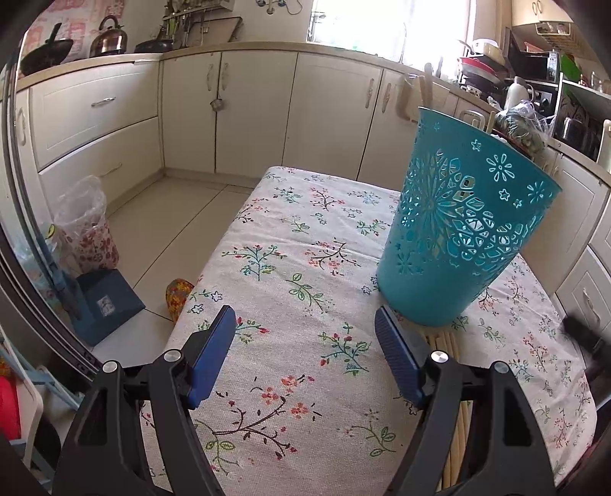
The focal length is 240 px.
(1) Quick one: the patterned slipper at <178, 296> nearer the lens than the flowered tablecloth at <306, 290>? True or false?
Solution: False.
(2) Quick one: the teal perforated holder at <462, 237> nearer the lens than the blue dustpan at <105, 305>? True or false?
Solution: True.
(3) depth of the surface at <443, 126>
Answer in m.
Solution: 0.109 metres.
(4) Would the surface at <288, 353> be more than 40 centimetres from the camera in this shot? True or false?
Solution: False.
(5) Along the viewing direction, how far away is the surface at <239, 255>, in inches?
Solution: 8.2 inches.
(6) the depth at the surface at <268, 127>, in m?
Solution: 0.982 metres.
